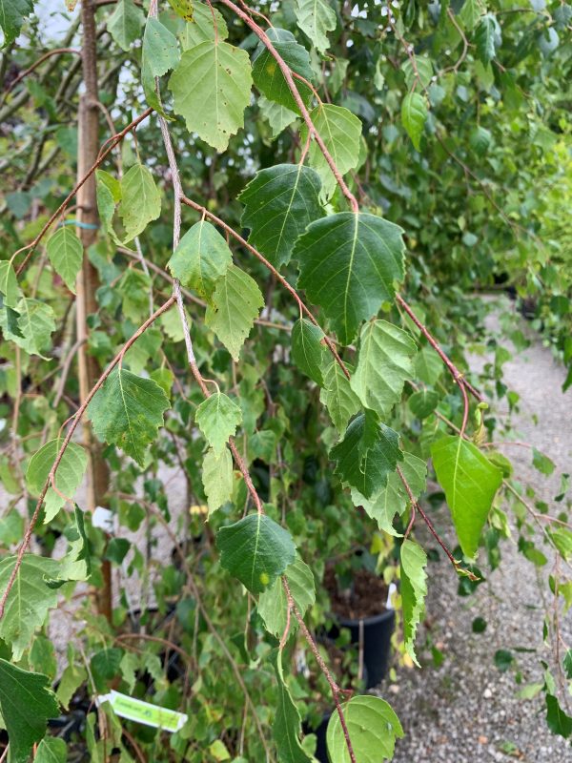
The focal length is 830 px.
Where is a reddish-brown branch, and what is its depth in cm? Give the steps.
Pixel: (271, 270)
Endpoints: (183, 195), (349, 377)
Size in pixels = sqrt((349 - 183)**2 + (377 - 195)**2) = 246 px
Actual size ~ 12.7 cm
Distance from the camera = focal length * actual size / size in pixels = 830 * 12.7 / 246 = 42.8 cm
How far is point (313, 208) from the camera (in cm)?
40.2
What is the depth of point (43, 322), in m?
0.58
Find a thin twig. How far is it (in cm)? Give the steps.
Pixel: (76, 189)
Endpoints: (17, 275), (147, 109)
Size in pixels = sqrt((147 - 17)**2 + (275 - 109)**2) = 211 px
Actual size ~ 11.4 cm
Distance from the camera = focal length * actual size / size in pixels = 830 * 11.4 / 211 = 44.8 cm
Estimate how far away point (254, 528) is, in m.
0.41
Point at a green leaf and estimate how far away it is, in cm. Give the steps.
Pixel: (350, 267)
Endpoints: (341, 342), (359, 213)
Size in pixels = sqrt((359 - 341)**2 + (342 - 213)**2) = 130 px
Actual size ~ 5.9 cm
Distance from the camera = focal length * actual size / size in pixels = 830 * 5.9 / 130 = 37.7 cm
